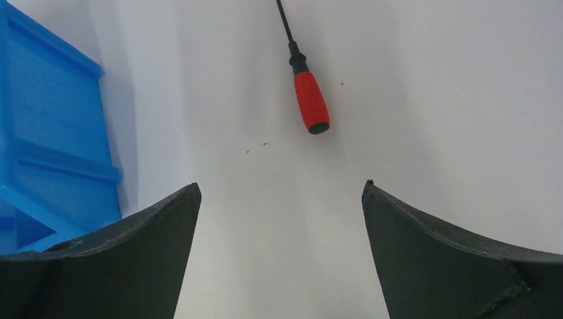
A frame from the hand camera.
Quick one: pixel <524, 291> or pixel <526, 33>, which is farther out from the camera?
Answer:
Pixel <526, 33>.
please estimate depth for pixel <351, 107>
Answer:
Around 26.0 cm.
the depth at pixel <304, 304>?
Answer:
Around 23.1 cm.
What depth would a depth sensor at the camera report for pixel <20, 57>?
Answer:
Around 24.1 cm.
How far away does pixel <402, 96> sit from the point where this was shot?
Answer:
Around 25.3 cm.
At what distance from the camera does pixel <25, 99> appear?
Answer:
Around 22.7 cm.
How far do you reckon pixel <304, 304> is from pixel <524, 291>?
Answer:
Around 20.3 cm.
